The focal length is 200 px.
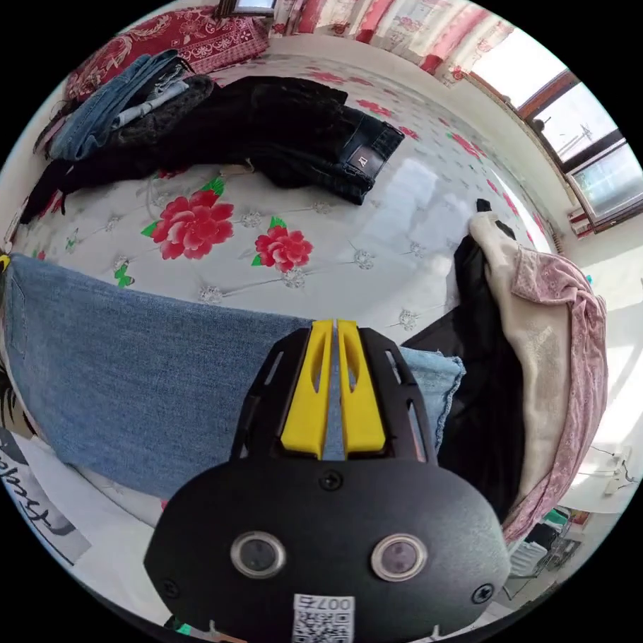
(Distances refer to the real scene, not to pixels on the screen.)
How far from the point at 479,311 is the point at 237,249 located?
415 millimetres

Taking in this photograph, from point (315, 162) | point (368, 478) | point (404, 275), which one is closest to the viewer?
point (368, 478)

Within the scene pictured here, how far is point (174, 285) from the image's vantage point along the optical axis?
229 millimetres

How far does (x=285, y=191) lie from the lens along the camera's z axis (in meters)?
0.293

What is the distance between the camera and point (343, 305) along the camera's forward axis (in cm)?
27.4

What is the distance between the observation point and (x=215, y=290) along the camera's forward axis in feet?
0.788

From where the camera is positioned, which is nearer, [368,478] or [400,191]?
[368,478]

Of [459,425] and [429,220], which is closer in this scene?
[459,425]

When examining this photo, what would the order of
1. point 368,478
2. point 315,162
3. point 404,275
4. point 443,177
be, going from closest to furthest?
point 368,478, point 315,162, point 404,275, point 443,177

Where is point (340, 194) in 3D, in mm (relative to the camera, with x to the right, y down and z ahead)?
(33, -220, 304)

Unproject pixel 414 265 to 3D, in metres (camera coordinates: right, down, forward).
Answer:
(0.163, -0.099, 0.318)

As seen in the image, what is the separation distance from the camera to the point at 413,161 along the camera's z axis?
40.4 centimetres

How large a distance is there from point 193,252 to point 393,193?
0.386m

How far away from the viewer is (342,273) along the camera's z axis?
0.930 feet

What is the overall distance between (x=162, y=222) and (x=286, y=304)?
255mm

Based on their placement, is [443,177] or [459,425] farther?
[443,177]

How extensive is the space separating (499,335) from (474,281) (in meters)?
0.113

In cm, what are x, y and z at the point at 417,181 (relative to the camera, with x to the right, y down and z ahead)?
(23.2, -34.4, 38.1)

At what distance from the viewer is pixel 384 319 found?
284mm

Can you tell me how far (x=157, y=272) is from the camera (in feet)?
0.739

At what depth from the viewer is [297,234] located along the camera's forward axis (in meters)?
0.281

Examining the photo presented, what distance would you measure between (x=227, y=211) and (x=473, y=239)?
0.497 meters

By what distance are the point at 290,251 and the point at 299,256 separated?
0.016 metres
